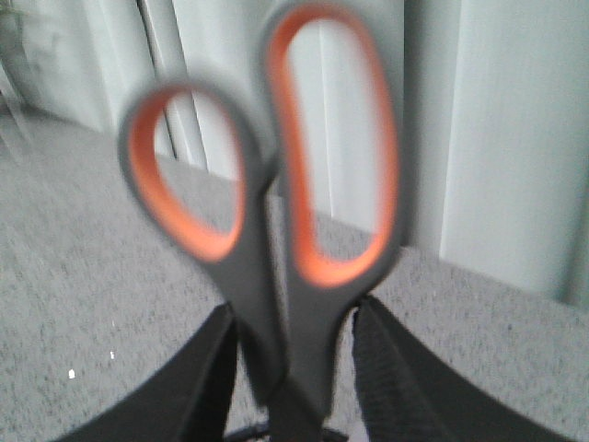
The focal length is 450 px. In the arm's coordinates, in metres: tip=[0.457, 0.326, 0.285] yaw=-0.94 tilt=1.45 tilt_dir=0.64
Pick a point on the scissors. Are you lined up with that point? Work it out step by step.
Scissors: pixel (262, 277)
Where the gripper would land, going straight down: (300, 334)
Gap right in the image ~ -0.008 m
Gap up in the image ~ -0.002 m
Image right, in the arm's axes = (cos(yaw), sin(yaw)) = (cos(-0.94), sin(-0.94)) = (0.590, -0.808)
Image up, in the arm's axes = (-sin(yaw), cos(yaw)) = (0.808, 0.590)
Move = gap right * image right + gap up * image up = -0.008 * (0.590, -0.808) + (-0.002) * (0.808, 0.590) = (-0.006, 0.005) m
New position = tip + move = (0.457, 0.326) + (-0.006, 0.005) = (0.451, 0.331) m
Length of the move = sqrt((-0.006)**2 + 0.005**2) = 0.008 m
Lined up (within 0.02 m)? 0.008 < 0.02, so yes
